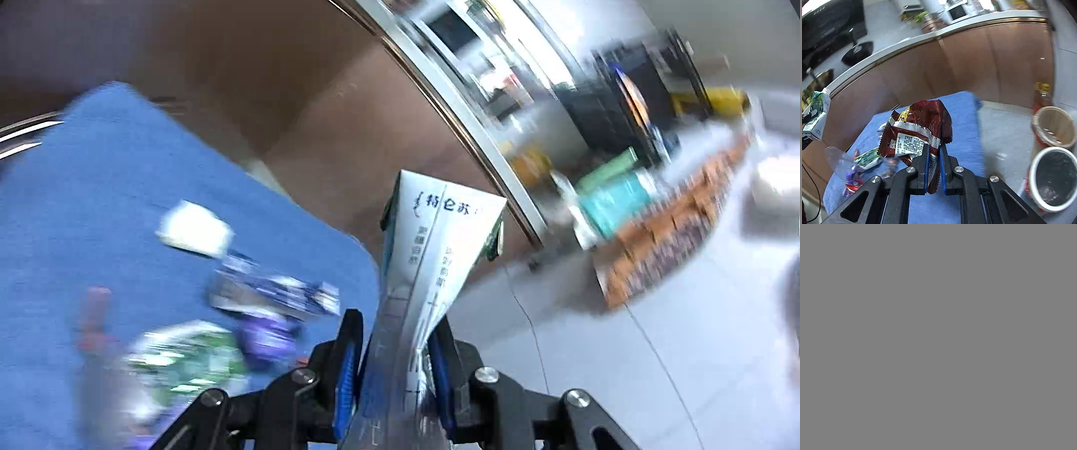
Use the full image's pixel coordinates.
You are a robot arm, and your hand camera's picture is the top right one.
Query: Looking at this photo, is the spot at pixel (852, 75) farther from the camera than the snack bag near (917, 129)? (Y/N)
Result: Y
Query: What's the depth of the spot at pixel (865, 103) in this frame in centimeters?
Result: 58.3
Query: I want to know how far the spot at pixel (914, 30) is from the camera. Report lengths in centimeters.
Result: 123.8
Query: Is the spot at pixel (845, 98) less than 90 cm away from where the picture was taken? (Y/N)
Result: Y
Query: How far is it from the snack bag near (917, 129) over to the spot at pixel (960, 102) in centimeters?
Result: 30.5
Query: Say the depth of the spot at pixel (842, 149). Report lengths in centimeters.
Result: 49.3
